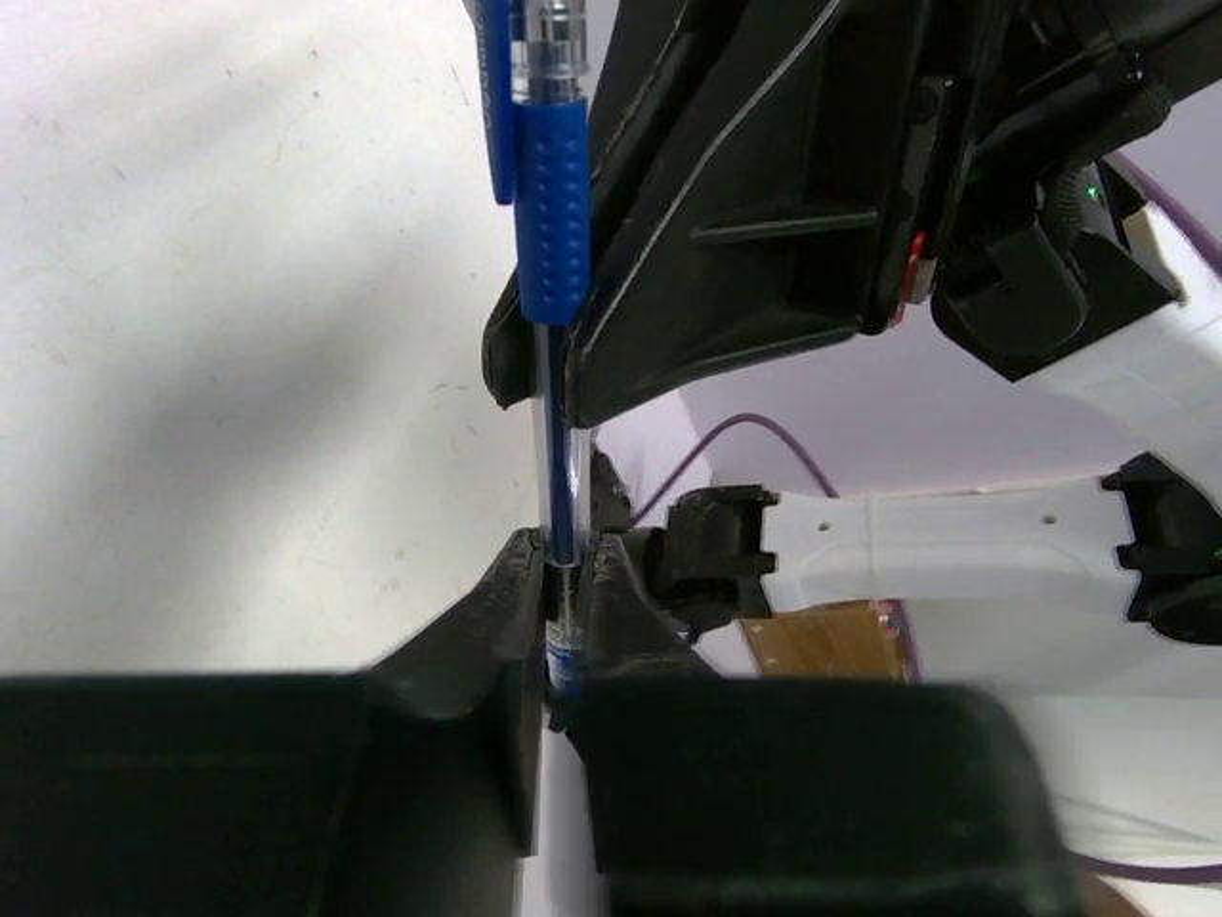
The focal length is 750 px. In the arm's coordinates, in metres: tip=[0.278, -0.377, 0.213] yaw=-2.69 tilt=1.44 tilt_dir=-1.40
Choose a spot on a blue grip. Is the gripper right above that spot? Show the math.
Blue grip: pixel (554, 138)
Spot straight below the gripper: (17, 619)
Offset right in the picture ≈ -0.064 m, after correcting for the viewing angle (in raw pixels, the point is right of the landing spot)
Offset up in the picture ≈ 0.035 m
Picture right, in the arm's axes = (cos(yaw), sin(yaw)) = (cos(-2.69), sin(-2.69)) = (-0.900, -0.436)
Picture up, in the arm's axes = (-sin(yaw), cos(yaw)) = (0.436, -0.900)
Move = offset right * picture right + offset up * picture up = -0.064 * (-0.900, -0.436) + 0.035 * (0.436, -0.900) = (0.073, -0.004) m
Goal = tip + move = (0.278, -0.377) + (0.073, -0.004) = (0.351, -0.381) m
Length of the move = sqrt(0.073^2 + (-0.004)^2) = 0.073 m
Lined up (within 0.02 m)? 0.073 >= 0.02, so no
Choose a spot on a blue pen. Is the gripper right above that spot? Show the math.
Blue pen: pixel (531, 39)
Spot straight below the gripper: (17, 619)
Offset right in the picture ≈ -0.073 m, after correcting for the viewing angle (in raw pixels, the point is right of the landing spot)
Offset up in the picture ≈ 0.043 m
Picture right, in the arm's axes = (cos(yaw), sin(yaw)) = (cos(-2.69), sin(-2.69)) = (-0.900, -0.436)
Picture up, in the arm's axes = (-sin(yaw), cos(yaw)) = (0.436, -0.900)
Move = offset right * picture right + offset up * picture up = -0.073 * (-0.900, -0.436) + 0.043 * (0.436, -0.900) = (0.084, -0.007) m
Goal = tip + move = (0.278, -0.377) + (0.084, -0.007) = (0.362, -0.384) m
Length of the move = sqrt(0.084^2 + (-0.007)^2) = 0.084 m
Lined up (within 0.02 m)? 0.084 >= 0.02, so no
